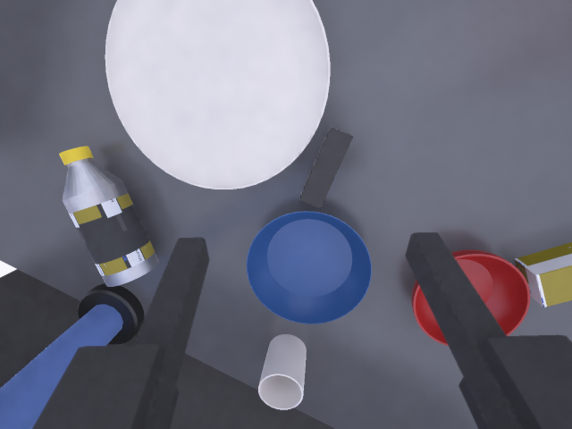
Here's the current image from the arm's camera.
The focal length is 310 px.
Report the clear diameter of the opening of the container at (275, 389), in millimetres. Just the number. 50
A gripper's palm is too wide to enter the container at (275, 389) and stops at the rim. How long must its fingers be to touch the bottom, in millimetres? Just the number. 62
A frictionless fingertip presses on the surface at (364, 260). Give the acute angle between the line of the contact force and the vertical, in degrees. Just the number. 61
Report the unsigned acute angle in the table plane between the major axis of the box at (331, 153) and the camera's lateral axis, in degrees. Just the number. 68
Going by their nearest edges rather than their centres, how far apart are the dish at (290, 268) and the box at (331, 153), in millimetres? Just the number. 6
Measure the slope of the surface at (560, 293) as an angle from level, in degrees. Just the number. 0
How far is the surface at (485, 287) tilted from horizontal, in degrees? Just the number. 0
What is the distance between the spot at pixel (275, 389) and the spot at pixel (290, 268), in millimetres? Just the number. 159
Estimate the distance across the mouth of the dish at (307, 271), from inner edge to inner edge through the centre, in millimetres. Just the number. 143
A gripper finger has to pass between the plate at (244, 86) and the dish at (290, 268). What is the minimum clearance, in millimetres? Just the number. 43
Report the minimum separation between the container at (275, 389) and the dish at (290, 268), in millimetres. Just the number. 46
